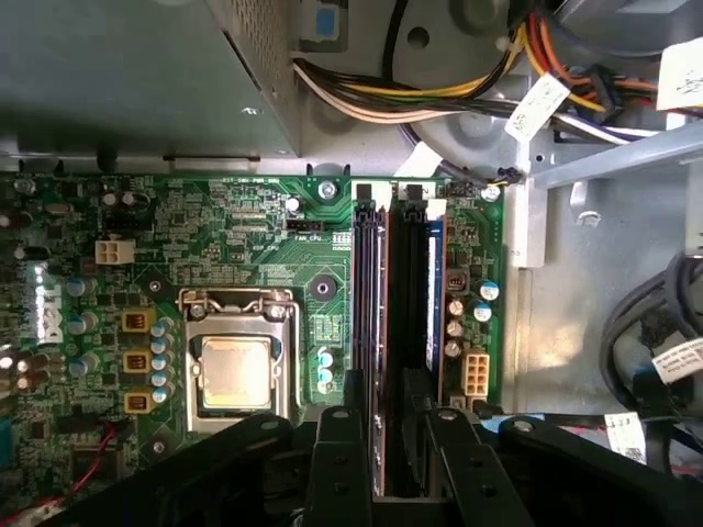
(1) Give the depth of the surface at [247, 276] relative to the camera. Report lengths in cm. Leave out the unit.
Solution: 19.3
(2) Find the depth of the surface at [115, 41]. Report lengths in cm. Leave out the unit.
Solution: 7.8
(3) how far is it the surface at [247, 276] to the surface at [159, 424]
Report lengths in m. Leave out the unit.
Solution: 0.080
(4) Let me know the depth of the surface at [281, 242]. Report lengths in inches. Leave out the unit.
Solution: 7.6
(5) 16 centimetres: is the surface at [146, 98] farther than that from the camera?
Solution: no
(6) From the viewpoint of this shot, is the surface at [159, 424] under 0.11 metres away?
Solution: no
